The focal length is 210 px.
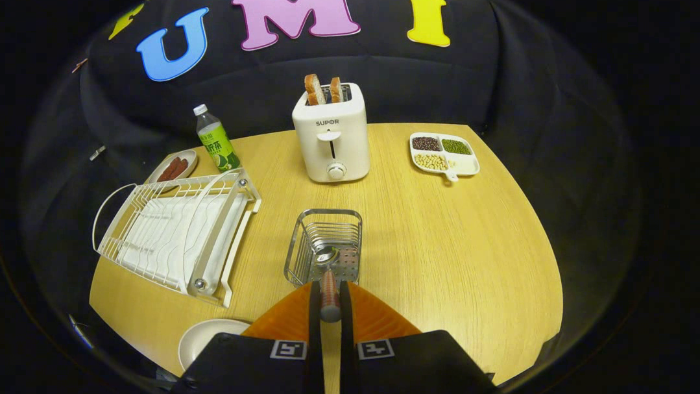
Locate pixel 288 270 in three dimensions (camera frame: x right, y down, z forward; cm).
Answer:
(-5.9, 8.2, 18.9)

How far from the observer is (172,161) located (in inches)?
21.38

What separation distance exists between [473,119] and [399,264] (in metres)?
0.793

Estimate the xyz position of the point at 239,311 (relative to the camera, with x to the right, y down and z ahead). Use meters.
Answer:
(-0.149, 0.183, 0.224)

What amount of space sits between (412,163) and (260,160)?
36.6cm

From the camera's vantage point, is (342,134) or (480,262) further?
(342,134)

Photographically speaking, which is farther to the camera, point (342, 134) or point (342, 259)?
point (342, 134)

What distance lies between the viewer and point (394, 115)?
0.689 meters

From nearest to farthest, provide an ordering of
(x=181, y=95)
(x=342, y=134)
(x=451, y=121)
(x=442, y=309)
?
(x=442, y=309) → (x=342, y=134) → (x=181, y=95) → (x=451, y=121)

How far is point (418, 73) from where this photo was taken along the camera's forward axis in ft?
1.858

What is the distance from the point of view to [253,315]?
22.1 centimetres

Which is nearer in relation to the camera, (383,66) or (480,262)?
(480,262)

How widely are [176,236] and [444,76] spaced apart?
0.935 m

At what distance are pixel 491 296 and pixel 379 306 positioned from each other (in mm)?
226

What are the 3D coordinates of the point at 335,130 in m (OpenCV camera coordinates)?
(-0.022, -0.119, 0.317)

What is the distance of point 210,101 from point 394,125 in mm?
618

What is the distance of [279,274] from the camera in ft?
0.892

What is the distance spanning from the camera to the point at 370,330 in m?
0.080

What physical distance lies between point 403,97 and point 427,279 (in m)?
0.648

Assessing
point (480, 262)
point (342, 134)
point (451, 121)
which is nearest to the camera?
point (480, 262)

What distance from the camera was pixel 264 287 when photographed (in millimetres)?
255

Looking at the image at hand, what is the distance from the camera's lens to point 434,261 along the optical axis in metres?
0.269

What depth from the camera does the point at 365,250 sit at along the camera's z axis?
294 millimetres
